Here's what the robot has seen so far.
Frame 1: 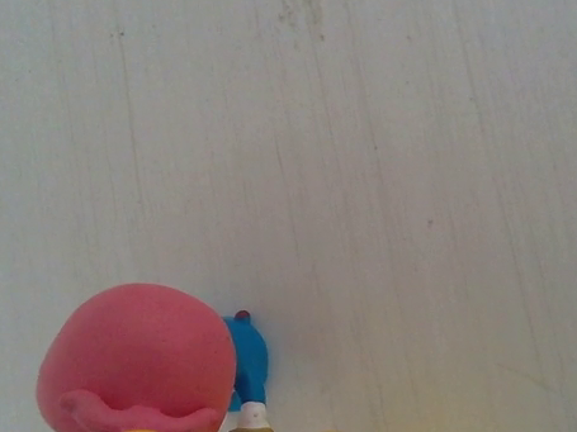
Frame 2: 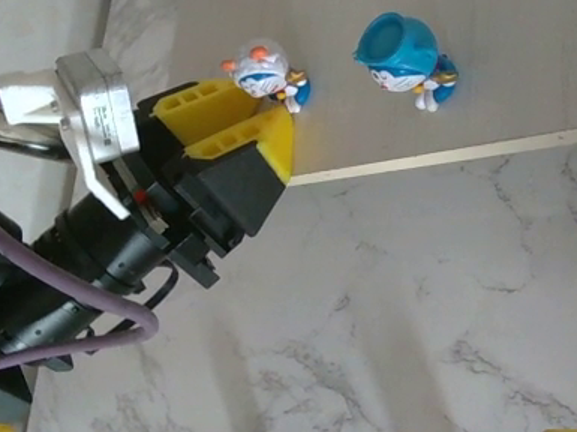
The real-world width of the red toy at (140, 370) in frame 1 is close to 0.028 m.
